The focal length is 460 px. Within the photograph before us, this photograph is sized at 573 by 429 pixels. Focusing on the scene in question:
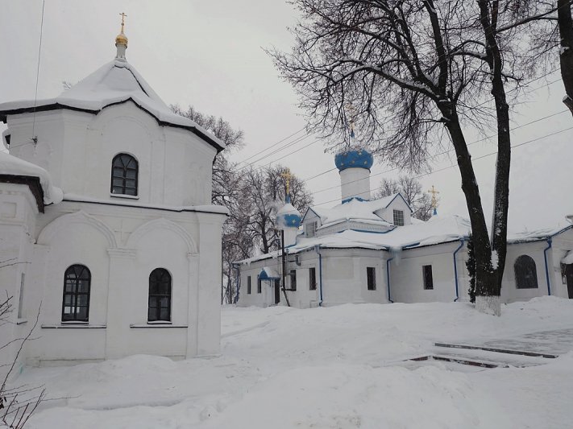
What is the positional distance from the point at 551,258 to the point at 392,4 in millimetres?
12920

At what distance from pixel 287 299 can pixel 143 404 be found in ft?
60.7

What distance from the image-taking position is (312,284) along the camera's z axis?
24162 mm

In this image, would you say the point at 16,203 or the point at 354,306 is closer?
the point at 16,203

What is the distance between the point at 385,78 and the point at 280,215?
15.2m

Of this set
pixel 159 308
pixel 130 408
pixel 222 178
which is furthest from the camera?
pixel 222 178

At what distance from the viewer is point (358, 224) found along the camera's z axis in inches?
1041

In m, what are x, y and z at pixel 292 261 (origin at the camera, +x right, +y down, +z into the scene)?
(0.31, 2.58, 25.56)

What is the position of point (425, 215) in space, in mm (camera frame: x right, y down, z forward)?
(12232, 72, 40593)

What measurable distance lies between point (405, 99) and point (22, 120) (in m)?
10.8

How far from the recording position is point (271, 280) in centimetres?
2735

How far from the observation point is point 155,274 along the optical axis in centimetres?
1092

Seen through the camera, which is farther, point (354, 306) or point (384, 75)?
point (354, 306)

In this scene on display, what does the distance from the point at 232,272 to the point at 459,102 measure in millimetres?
40935

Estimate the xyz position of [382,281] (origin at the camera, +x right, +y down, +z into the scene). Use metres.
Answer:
(4.93, 3.44, 23.81)

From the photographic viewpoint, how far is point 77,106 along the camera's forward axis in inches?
418

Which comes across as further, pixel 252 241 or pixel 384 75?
pixel 252 241

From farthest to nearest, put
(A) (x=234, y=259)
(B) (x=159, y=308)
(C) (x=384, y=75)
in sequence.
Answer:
(A) (x=234, y=259)
(C) (x=384, y=75)
(B) (x=159, y=308)

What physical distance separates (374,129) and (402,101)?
4.38 ft

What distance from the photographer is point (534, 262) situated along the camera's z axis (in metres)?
20.0

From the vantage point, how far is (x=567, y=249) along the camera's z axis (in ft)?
67.0

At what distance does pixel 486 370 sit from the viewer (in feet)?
22.5

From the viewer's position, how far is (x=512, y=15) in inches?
459
